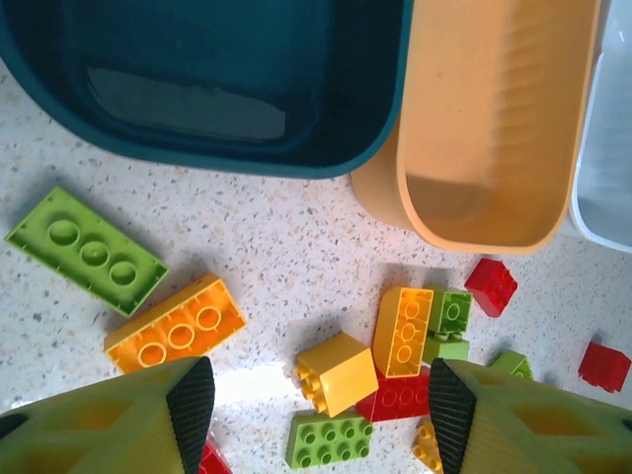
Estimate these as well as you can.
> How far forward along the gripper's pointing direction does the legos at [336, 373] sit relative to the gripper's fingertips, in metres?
0.102 m from the fingertips.
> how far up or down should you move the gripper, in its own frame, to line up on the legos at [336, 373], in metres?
Shift 0.107 m down.
